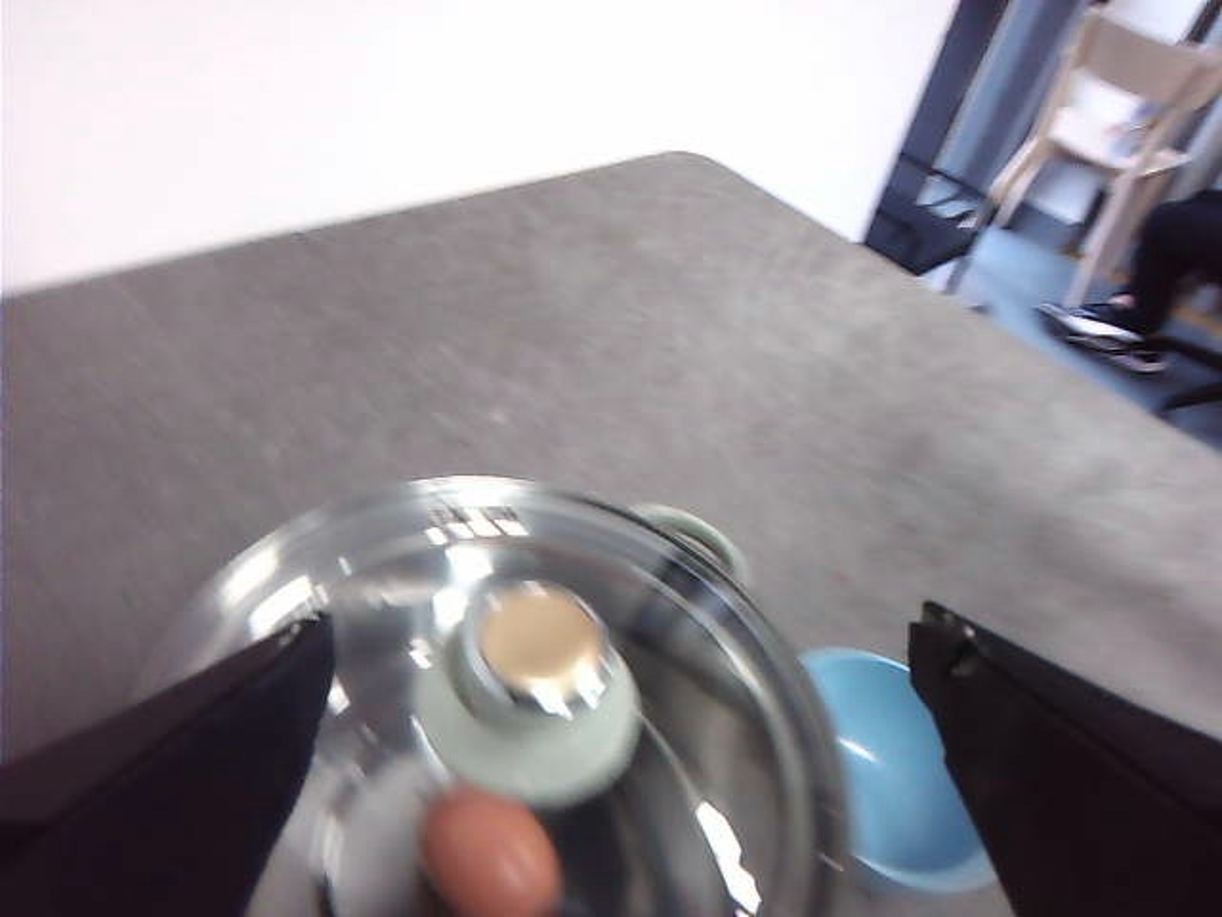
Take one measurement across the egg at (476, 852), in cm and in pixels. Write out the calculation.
Actual size ~ 5.0 cm
Edge pixels: (422, 852), (556, 852)
Size in the image = 556 - 422 = 134 px
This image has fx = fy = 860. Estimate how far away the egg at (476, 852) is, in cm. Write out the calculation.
Distance from the camera = focal length * actual size / size in the image = 860 * 5.0 / 134 = 32.1 cm
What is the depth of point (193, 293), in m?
0.660
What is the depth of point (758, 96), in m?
1.151
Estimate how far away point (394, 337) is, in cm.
67.5
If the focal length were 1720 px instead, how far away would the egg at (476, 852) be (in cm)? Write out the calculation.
Distance from the camera = focal length * actual size / size in the image = 1720 * 5.0 / 134 = 64.2 cm
